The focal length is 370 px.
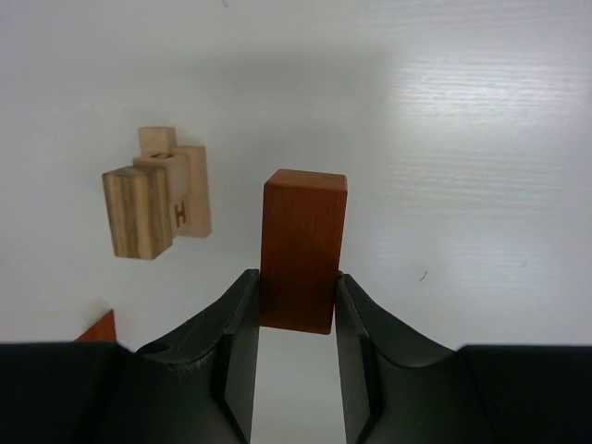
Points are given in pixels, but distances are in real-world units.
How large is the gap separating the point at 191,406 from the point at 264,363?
31.9 centimetres

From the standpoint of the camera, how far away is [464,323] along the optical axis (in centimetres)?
30.3

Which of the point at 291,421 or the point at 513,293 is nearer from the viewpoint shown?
the point at 513,293

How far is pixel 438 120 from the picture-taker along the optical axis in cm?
25.5

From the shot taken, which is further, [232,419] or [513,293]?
[513,293]

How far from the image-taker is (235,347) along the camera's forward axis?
0.087 metres

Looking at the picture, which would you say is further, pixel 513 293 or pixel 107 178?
pixel 513 293

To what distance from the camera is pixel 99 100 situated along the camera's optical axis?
294mm

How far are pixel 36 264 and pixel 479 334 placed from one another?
427mm

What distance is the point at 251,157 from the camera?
11.35 inches

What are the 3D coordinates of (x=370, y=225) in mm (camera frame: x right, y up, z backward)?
(54, 1, -289)

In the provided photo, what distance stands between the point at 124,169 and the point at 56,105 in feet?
0.395

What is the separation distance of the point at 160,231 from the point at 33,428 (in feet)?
0.788

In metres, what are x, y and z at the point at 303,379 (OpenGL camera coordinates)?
(0.001, -0.149, -0.353)

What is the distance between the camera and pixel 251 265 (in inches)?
12.64

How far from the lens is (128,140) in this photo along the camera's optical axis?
11.87 inches

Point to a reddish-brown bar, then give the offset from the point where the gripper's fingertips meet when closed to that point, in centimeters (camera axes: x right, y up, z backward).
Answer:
(302,248), offset (0.3, 1.3, 1.4)

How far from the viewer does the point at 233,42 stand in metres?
0.261
